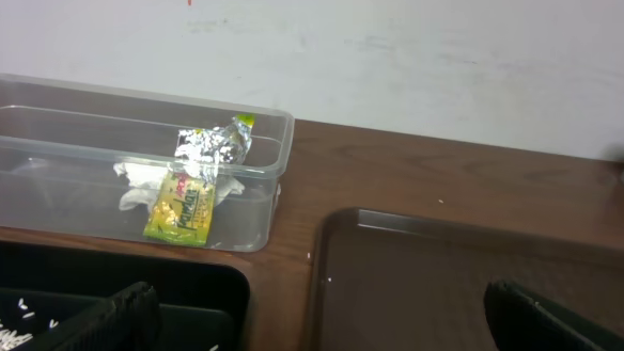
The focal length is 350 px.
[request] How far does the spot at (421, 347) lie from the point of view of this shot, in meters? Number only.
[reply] 0.265
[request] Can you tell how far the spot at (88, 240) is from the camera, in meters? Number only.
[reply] 0.320
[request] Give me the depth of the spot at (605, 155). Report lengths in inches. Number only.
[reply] 25.2
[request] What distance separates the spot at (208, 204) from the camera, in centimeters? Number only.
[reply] 29.4
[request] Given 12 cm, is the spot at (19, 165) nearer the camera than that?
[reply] no
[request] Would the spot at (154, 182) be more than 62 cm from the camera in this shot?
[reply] no
